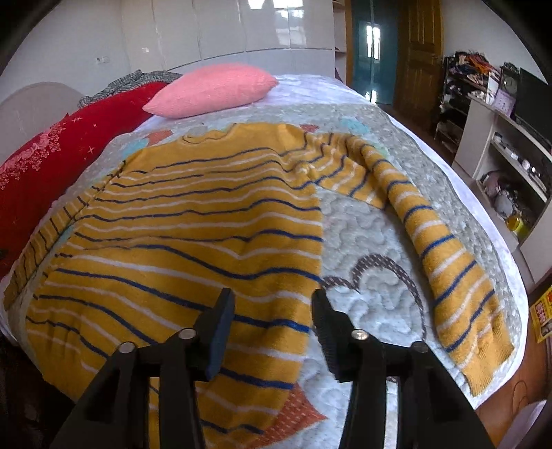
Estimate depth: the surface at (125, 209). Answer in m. about 0.237 m
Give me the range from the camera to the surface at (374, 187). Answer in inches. about 8.5 in
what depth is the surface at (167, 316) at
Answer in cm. about 12.7 cm
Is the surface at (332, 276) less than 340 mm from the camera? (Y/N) Y
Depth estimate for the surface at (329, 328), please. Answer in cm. about 7.9 cm
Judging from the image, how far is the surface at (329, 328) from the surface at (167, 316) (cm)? about 10.9 cm
